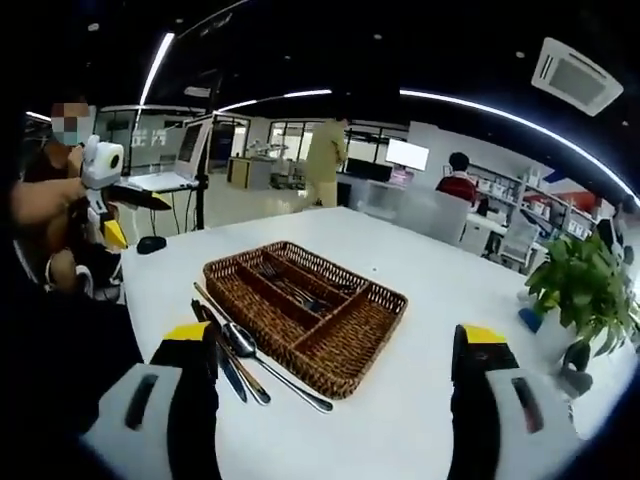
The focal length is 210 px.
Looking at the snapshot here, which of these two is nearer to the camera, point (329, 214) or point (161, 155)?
point (329, 214)

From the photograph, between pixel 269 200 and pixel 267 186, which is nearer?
pixel 269 200

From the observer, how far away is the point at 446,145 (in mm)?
4176

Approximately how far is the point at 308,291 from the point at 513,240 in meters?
2.678

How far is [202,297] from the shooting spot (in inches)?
13.71

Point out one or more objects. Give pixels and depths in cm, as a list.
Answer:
- table (440, 290): 54.5 cm

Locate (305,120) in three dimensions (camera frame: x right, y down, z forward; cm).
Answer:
(-73.8, -312.3, 524.4)

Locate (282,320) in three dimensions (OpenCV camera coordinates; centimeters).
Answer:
(-8.7, 15.5, 34.3)

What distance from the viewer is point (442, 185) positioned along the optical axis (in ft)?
6.238

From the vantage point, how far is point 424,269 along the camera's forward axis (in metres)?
0.662

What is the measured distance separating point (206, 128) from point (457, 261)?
1.111 meters

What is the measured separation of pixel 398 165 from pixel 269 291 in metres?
2.973

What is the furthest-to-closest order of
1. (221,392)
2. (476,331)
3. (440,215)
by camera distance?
(440,215), (221,392), (476,331)

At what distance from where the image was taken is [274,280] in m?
0.452

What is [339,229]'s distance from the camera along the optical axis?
2.935 ft

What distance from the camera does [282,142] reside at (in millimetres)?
5552

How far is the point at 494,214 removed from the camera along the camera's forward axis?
3266mm

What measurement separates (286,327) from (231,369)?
0.411 feet
